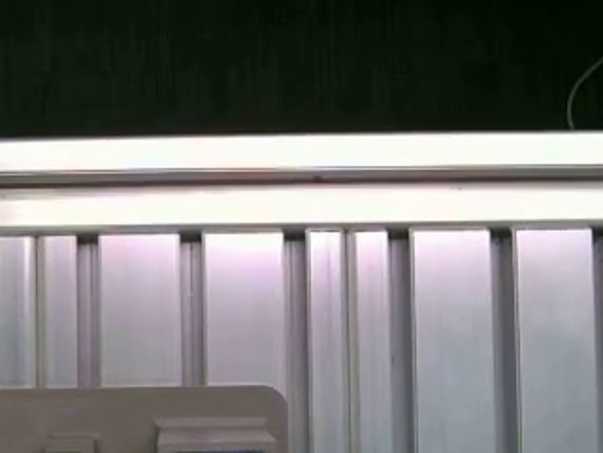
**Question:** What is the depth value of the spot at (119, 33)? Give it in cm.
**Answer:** about 109.9 cm

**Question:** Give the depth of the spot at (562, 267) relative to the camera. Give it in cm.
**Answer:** about 30.6 cm

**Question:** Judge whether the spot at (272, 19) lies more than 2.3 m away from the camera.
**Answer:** no

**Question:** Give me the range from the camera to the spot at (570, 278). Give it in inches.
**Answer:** about 12.0 in

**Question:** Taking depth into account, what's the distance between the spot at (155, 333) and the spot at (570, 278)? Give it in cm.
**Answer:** about 16.1 cm

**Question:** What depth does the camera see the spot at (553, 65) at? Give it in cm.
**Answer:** about 120.2 cm

